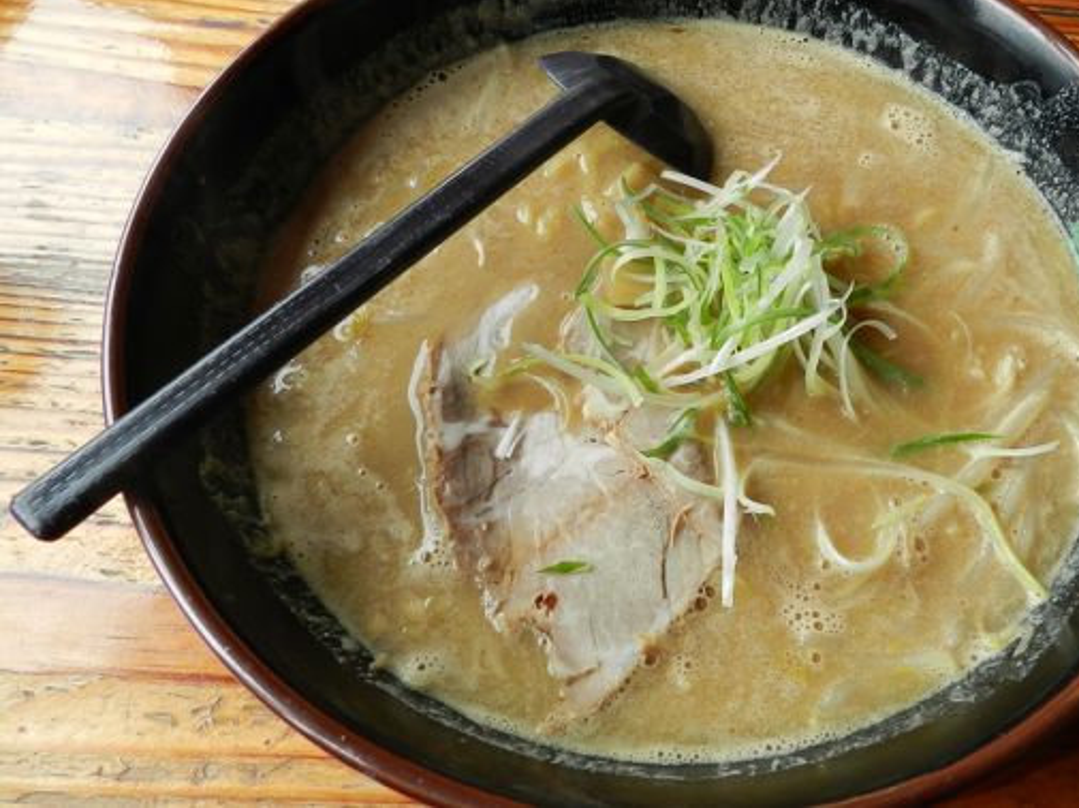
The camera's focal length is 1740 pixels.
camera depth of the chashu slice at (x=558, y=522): 343 mm
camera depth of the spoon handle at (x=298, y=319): 319 mm
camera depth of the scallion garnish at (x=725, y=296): 361 mm
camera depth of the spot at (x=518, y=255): 379 mm
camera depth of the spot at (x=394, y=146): 392 mm
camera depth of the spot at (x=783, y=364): 360 mm
